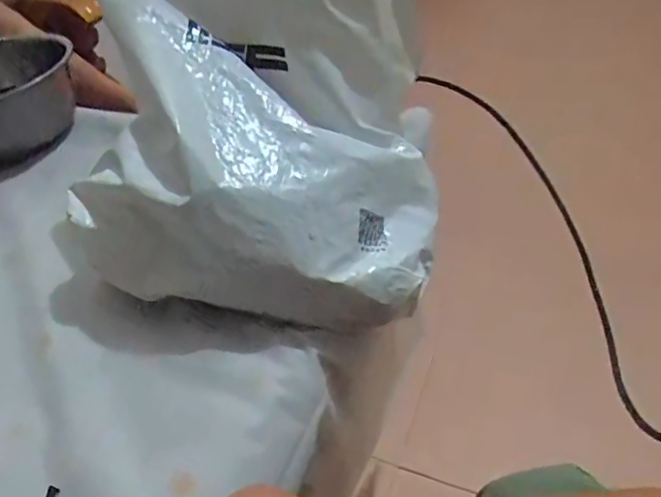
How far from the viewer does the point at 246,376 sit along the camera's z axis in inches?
14.94

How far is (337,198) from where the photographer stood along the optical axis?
40.7 centimetres

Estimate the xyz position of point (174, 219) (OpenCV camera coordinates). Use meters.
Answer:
(-0.111, -0.021, 0.392)

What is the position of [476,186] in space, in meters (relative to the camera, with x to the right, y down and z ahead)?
(0.180, -0.077, 0.721)

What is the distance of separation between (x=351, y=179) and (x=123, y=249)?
0.591 ft

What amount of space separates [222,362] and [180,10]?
0.983 feet

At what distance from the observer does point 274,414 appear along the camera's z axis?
0.366 metres

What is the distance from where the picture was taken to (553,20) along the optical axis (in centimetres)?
44.4

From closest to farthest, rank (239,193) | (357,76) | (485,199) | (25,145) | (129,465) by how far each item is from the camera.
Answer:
(129,465), (239,193), (357,76), (25,145), (485,199)

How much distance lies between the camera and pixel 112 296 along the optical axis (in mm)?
424

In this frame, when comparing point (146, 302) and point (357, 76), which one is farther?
point (357, 76)

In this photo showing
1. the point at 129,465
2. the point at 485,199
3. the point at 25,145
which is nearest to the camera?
the point at 129,465

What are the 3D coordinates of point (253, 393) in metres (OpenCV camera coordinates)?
(-0.053, 0.098, 0.371)

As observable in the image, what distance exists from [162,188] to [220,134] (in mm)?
57

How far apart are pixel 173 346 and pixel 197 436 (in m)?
0.093

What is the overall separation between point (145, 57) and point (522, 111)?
380 millimetres

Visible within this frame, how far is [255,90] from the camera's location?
1.450 feet

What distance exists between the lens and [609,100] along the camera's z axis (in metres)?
0.804

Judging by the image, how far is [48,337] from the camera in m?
0.416

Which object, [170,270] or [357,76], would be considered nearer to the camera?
[170,270]

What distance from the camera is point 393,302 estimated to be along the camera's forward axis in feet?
1.354

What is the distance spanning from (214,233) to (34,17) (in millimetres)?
1337

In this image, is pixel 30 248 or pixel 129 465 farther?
pixel 30 248
